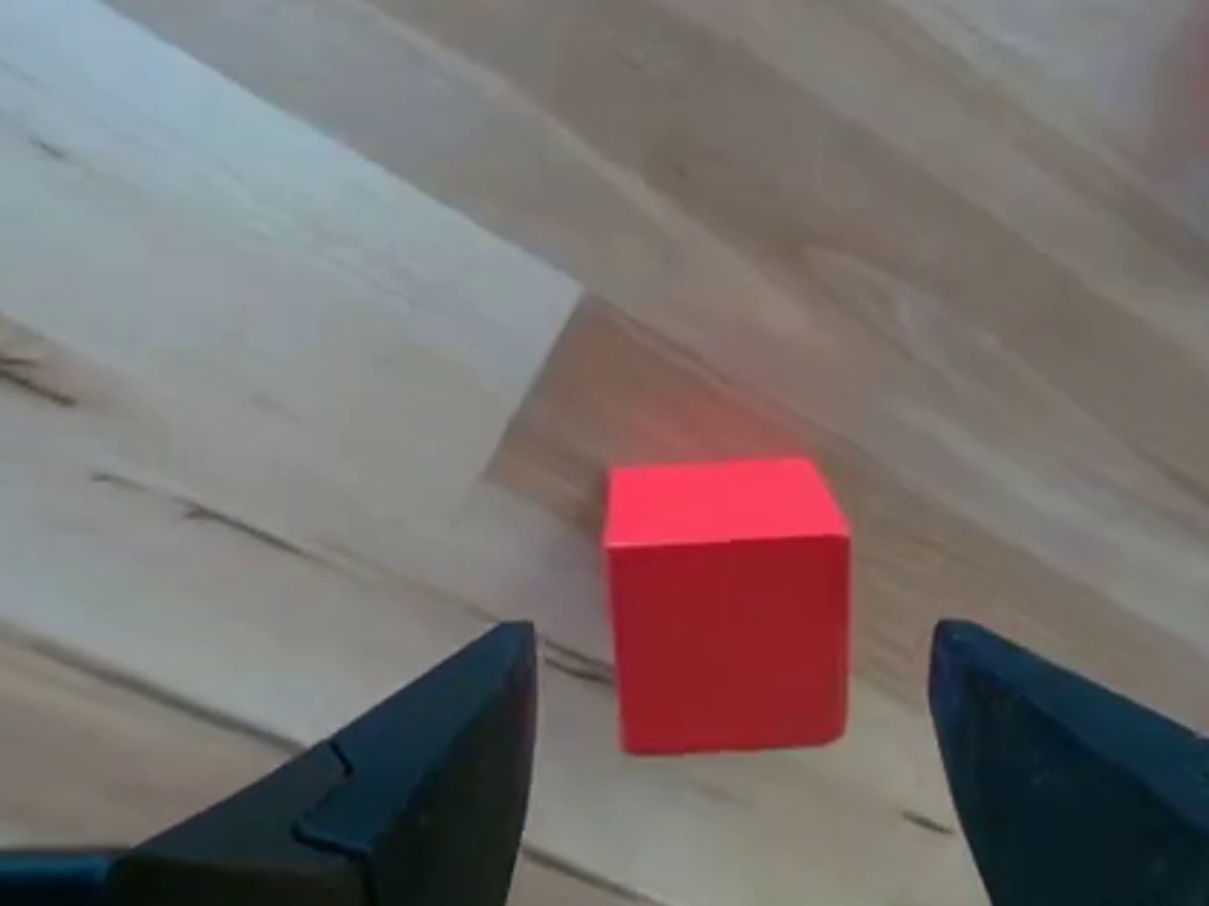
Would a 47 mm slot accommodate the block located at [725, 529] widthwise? Yep
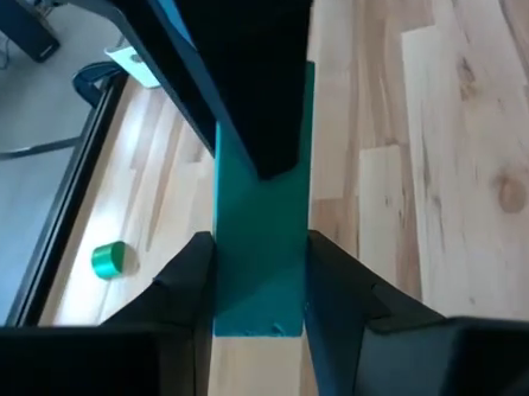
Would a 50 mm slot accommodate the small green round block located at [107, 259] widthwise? Yep
